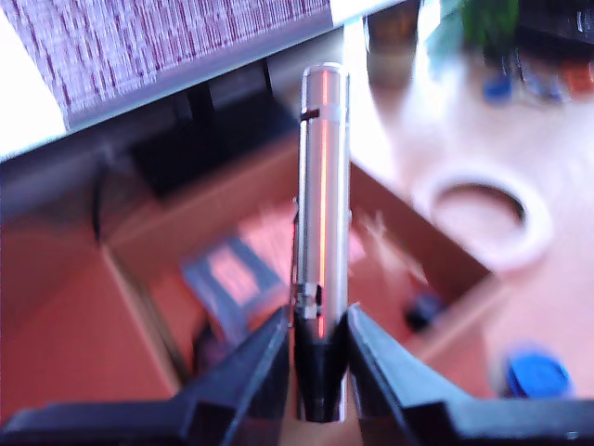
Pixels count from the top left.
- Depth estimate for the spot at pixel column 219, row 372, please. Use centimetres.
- 9 cm
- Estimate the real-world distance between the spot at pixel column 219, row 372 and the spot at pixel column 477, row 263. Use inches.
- 9 in
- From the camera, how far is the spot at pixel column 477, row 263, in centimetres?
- 28 cm
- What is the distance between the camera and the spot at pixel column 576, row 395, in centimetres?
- 28 cm
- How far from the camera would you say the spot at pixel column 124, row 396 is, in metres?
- 0.25 m
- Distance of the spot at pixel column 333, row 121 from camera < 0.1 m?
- no
